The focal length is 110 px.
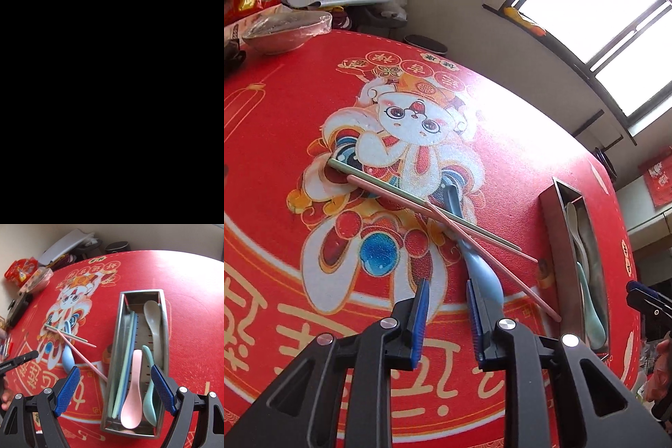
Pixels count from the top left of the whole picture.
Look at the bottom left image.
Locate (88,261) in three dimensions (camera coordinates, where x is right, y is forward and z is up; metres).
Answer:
(-0.126, 0.499, 0.400)

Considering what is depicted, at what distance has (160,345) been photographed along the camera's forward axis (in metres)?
0.19

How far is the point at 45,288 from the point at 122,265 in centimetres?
45.5

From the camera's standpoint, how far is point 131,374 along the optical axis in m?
0.20

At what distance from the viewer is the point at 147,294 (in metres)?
0.23

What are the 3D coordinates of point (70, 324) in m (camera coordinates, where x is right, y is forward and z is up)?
(-0.124, 0.317, 0.035)

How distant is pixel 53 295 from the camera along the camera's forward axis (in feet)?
1.48

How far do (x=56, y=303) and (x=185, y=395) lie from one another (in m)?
0.48

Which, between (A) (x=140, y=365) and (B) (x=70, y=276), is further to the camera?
(B) (x=70, y=276)

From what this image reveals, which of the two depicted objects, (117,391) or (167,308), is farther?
(167,308)

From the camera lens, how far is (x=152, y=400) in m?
0.15

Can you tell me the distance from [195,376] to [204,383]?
0.089ft

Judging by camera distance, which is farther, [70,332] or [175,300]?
[70,332]

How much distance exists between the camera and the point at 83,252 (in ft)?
2.72

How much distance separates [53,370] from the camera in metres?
0.27

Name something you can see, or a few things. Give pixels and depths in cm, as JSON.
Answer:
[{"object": "steel utensil tray", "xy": [165, 328], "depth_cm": 17.9}]

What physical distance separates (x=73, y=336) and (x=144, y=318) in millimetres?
176

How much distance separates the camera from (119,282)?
33.1cm
